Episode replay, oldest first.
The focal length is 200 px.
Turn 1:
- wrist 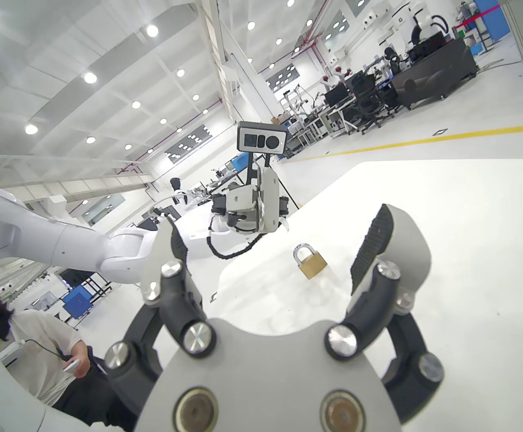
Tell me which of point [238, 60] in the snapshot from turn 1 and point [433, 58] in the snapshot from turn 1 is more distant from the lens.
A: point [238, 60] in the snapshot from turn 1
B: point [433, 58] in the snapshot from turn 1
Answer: A
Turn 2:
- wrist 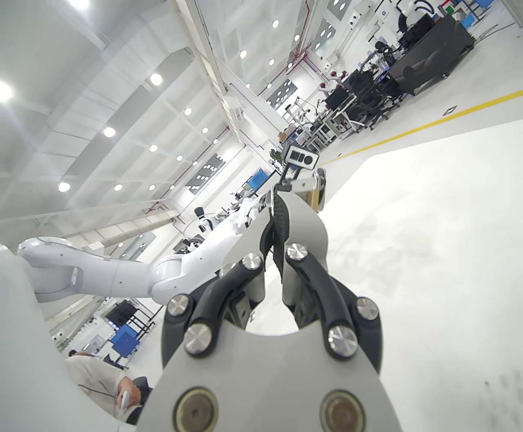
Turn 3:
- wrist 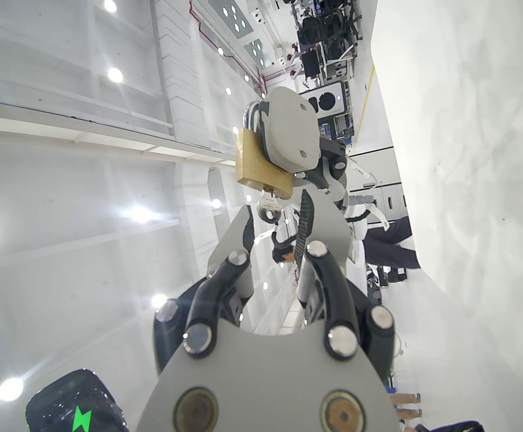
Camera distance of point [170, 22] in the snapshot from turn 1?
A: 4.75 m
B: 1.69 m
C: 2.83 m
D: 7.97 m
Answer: C
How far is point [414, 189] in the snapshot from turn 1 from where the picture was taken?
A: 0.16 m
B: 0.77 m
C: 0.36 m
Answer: C
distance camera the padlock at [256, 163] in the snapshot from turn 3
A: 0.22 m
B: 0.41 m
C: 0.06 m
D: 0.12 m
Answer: D
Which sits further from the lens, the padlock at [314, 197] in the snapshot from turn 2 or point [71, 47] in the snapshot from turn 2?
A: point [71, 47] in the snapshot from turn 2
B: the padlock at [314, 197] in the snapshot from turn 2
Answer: A
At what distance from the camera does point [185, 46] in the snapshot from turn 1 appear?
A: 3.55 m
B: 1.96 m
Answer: A
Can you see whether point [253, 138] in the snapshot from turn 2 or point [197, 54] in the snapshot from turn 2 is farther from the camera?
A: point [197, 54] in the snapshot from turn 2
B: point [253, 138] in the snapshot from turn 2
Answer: B
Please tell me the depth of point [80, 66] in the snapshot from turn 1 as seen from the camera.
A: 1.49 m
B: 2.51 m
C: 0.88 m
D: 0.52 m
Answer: B
